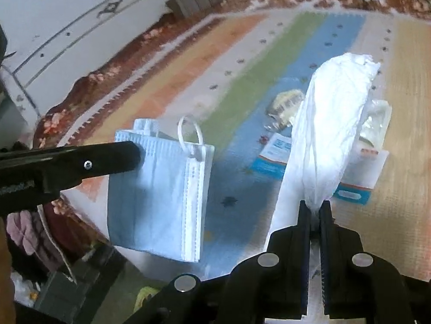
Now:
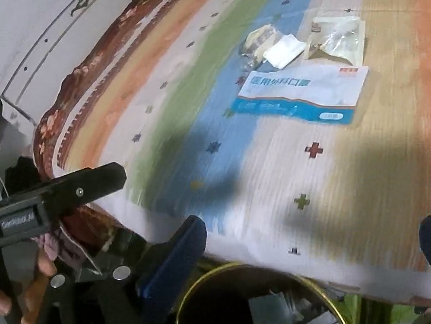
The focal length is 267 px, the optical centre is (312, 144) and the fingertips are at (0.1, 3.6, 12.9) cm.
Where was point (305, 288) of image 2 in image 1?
out of view
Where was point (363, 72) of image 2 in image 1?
[383, 156]
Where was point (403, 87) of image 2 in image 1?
[417, 174]
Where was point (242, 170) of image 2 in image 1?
[256, 231]
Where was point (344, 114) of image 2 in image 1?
[361, 195]
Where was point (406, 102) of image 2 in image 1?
[418, 191]
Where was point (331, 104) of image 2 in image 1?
[350, 182]
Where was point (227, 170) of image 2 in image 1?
[241, 228]
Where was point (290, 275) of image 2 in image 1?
out of view
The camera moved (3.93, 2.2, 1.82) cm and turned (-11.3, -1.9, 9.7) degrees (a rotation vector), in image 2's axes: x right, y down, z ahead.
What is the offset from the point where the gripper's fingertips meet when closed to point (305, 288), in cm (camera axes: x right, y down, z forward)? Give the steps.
In image 1: out of view, so can't triangulate
Depth ~ 27.9 cm
Right of the camera ~ -0.8 cm
Down from the camera ~ 16.8 cm
Offset = (right, down, depth) - fingertips = (-0.8, 16.8, 27.9) - (0.1, 3.6, 12.9) = (-0.9, 13.2, 15.0) cm
Between the fingers? no
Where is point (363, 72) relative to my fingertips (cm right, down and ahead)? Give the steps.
In image 1: (383, 156)
Lens distortion: small
Corrected for the turn = (383, 156) rotated by (11.3, 1.9, -9.7) degrees = (390, 90)
Disparity in x = 390 - 363 = 27 px
Pixels from centre = 390 - 312 = 78 px
Depth = (focal length * move right - pixels from centre * move ahead) / disparity = (267 * 3.93 - 78 * 1.82) / 27 = (1049.31 - 141.96) / 27 = 907.35 / 27 = 33.6 cm
Right of the camera ~ 6.8 cm
Down from the camera ~ -9.5 cm
Offset = (right, down, depth) - fingertips = (6.8, -9.5, 33.6) - (0.1, 3.6, 12.9) = (6.7, -13.1, 20.7) cm
Between the fingers? no
